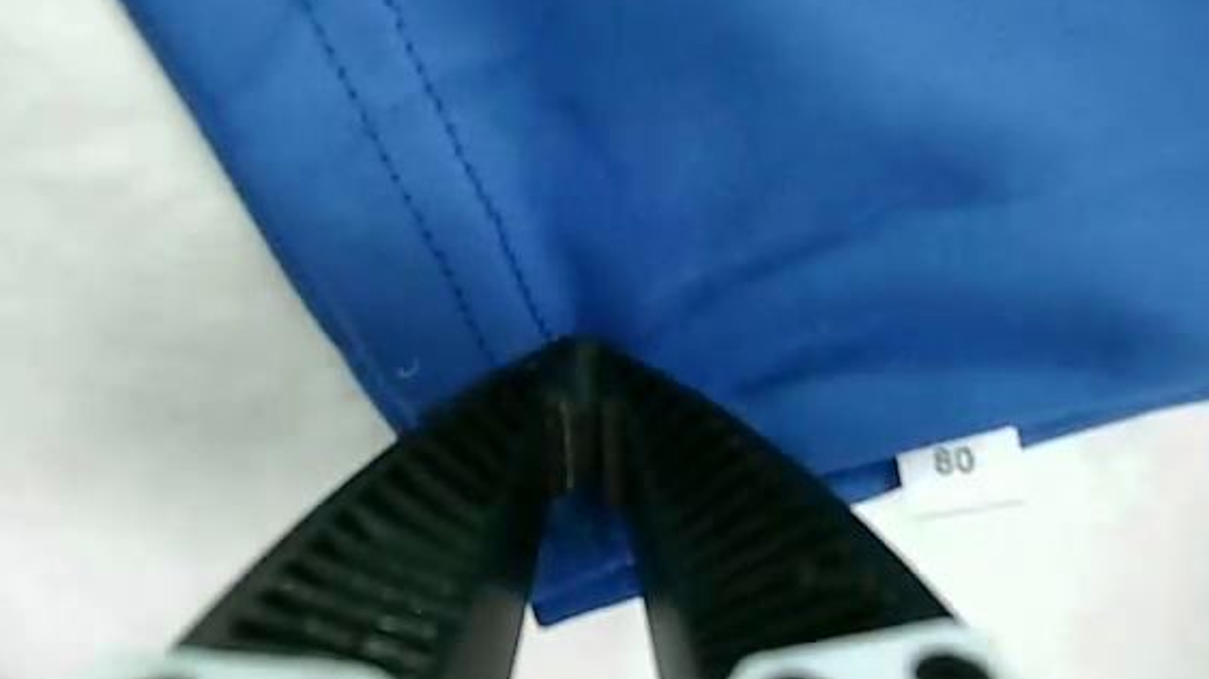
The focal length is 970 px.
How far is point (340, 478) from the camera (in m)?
0.13
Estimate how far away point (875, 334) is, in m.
0.13
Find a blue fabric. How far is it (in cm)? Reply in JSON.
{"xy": [862, 67], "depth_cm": 11.7}
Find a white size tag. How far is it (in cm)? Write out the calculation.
Location: (960, 475)
Endpoints: (902, 486), (1020, 463)
Size in the image = sqrt((1020 - 902)^2 + (486 - 463)^2) = 120 px
Real size: about 1.6 cm
Depth = focal length * real size / size in the image = 970 * 1.6 / 120 = 12.9 cm
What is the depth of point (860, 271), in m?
0.13
